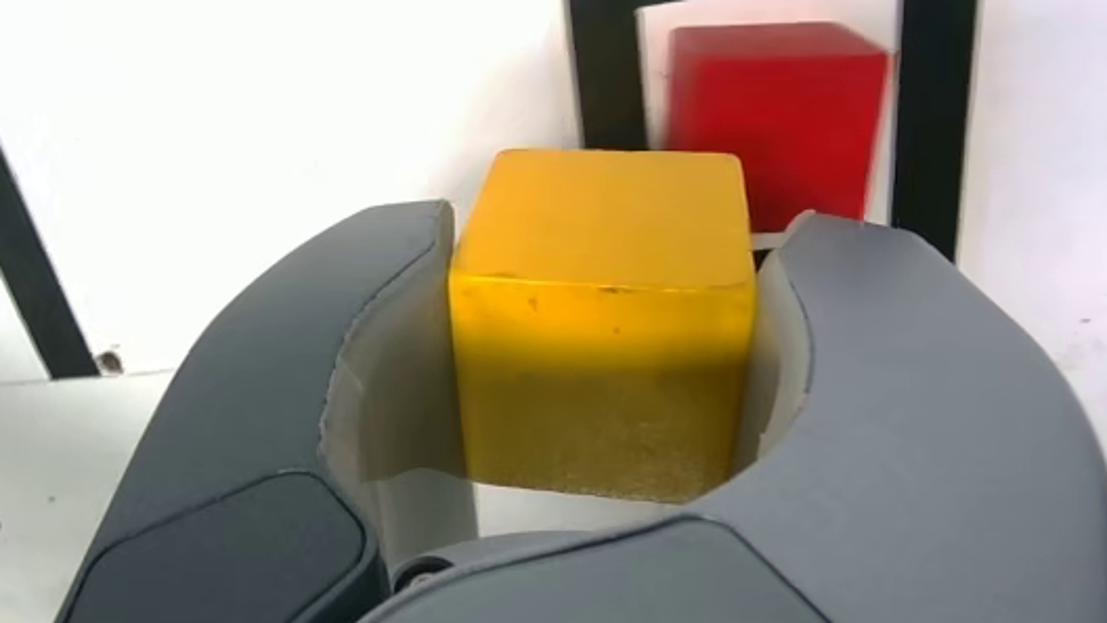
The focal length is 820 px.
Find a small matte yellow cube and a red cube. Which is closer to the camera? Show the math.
Small matte yellow cube: pixel (590, 305), depth ≈ 10.2 cm
Red cube: pixel (780, 95), depth ≈ 17.2 cm
Depths: 10.2 < 17.2
Closer: small matte yellow cube
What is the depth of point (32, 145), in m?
0.243
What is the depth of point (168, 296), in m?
0.261
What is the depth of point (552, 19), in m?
0.209
